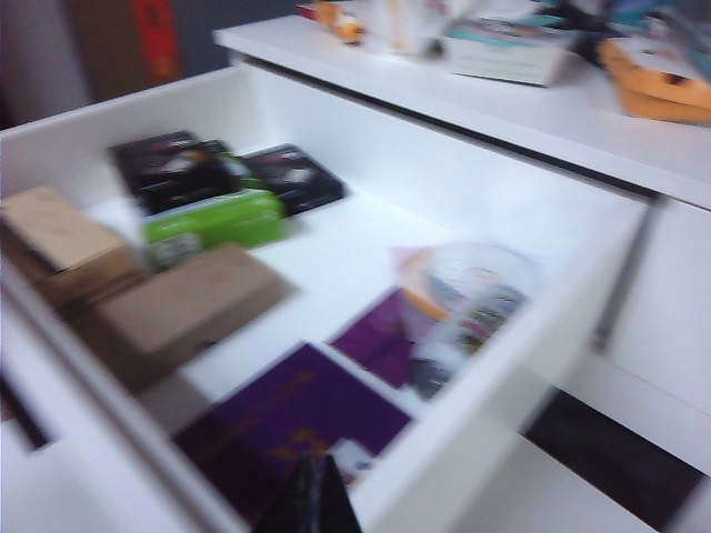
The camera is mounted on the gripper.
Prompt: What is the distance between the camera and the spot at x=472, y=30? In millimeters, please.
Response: Roughly 553 mm from the viewpoint.

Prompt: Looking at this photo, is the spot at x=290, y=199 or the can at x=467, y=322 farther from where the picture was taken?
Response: The spot at x=290, y=199 is further away.

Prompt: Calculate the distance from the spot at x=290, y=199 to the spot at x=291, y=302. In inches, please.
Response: Roughly 6.7 in in a straight line.

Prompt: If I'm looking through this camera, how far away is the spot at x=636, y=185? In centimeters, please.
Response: Roughly 42.6 cm from the viewpoint.

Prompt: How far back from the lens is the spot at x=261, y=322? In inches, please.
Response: About 18.6 in.

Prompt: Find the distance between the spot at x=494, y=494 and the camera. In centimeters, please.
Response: Close to 52.2 cm.

